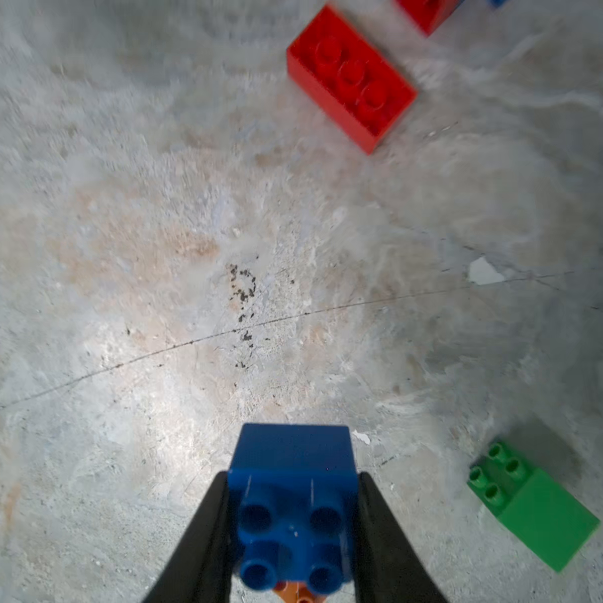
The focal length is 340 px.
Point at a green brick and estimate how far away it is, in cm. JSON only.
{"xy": [519, 493], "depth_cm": 16.2}
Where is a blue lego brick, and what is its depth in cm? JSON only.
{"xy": [292, 478], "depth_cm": 8.1}
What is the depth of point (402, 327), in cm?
19.4
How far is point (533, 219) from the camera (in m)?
0.191
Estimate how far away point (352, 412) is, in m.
0.195
